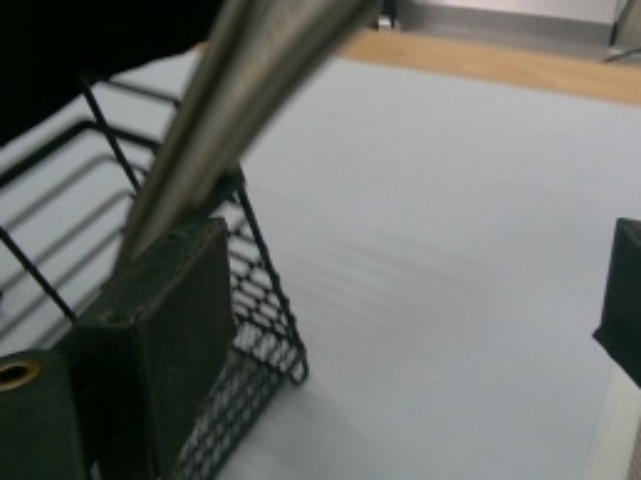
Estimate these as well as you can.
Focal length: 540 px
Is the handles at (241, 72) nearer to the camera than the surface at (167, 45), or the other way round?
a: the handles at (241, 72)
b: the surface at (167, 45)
a
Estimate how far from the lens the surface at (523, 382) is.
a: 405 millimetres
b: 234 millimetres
b
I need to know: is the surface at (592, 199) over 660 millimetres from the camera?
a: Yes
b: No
b
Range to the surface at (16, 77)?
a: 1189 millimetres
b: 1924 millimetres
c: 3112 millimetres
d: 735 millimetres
a
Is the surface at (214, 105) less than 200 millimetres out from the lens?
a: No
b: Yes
b
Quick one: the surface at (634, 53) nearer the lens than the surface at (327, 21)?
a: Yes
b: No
b
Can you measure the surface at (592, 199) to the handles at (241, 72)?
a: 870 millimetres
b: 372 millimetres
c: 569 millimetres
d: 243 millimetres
d
